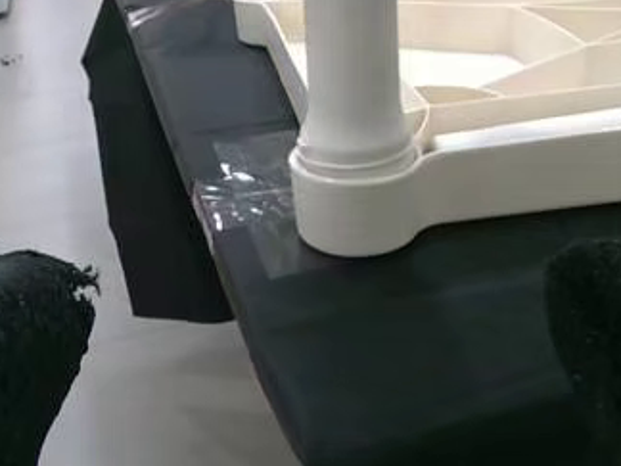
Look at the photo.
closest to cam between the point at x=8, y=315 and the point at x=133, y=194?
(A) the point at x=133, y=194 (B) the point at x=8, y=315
B

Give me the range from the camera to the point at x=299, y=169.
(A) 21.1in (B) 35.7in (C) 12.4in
C

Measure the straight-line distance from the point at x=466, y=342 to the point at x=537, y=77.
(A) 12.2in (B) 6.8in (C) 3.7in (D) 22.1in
B

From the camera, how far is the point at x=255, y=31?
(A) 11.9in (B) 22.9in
B

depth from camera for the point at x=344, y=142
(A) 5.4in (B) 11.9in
B

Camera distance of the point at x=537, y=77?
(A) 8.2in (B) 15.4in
B

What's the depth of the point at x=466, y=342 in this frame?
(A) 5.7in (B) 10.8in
B

